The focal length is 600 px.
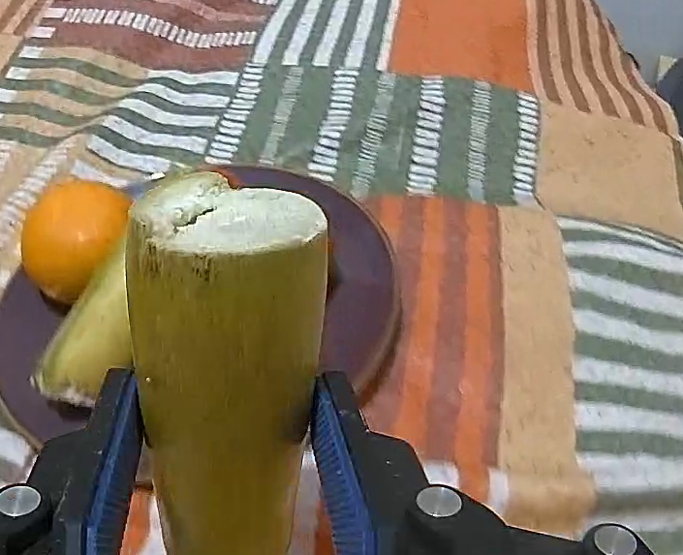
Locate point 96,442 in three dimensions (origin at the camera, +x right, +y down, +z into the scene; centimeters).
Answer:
(-3.7, 2.6, 8.6)

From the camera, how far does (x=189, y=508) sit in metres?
0.110

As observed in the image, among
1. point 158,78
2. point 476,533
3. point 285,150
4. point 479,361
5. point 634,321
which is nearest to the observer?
point 476,533

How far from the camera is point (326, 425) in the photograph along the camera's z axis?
4.00 inches

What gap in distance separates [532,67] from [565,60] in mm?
49

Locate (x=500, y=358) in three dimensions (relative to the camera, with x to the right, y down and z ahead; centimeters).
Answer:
(7.0, 3.5, 25.3)

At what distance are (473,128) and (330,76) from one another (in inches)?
4.32

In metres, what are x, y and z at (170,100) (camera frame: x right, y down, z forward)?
(-0.123, -0.131, 0.414)

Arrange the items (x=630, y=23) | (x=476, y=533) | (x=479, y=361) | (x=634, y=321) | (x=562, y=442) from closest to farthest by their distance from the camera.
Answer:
(x=476, y=533) < (x=562, y=442) < (x=479, y=361) < (x=634, y=321) < (x=630, y=23)

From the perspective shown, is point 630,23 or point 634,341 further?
point 630,23

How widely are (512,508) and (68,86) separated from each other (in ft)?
1.343

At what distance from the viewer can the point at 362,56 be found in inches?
16.79

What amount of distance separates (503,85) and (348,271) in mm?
226

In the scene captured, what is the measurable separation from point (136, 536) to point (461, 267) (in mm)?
194

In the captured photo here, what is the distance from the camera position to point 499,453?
0.741 ft

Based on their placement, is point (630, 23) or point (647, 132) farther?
point (630, 23)

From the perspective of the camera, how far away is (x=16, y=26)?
430 mm

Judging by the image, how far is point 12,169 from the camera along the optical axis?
1.203 ft

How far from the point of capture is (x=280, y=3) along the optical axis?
0.481 meters

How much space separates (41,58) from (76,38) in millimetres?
34

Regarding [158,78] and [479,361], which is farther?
[158,78]

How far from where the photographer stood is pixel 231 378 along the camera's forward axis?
9.5 cm

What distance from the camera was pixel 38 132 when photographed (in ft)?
1.273
